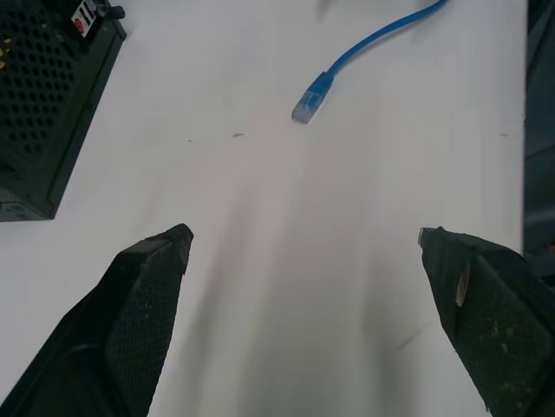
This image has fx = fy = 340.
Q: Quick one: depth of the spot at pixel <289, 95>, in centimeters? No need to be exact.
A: The range from the camera to the spot at pixel <289, 95> is 23 cm.
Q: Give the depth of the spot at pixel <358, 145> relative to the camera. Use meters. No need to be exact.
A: Looking through the camera, the spot at pixel <358, 145> is about 0.21 m away.
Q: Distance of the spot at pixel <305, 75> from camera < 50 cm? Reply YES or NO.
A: YES
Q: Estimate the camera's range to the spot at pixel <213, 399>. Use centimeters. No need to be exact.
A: In camera coordinates, the spot at pixel <213, 399> has a depth of 15 cm.
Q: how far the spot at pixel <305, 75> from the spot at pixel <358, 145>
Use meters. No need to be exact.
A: As the crow flies, the spot at pixel <305, 75> to the spot at pixel <358, 145> is 0.07 m.
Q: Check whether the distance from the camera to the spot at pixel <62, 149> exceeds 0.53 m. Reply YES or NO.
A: NO
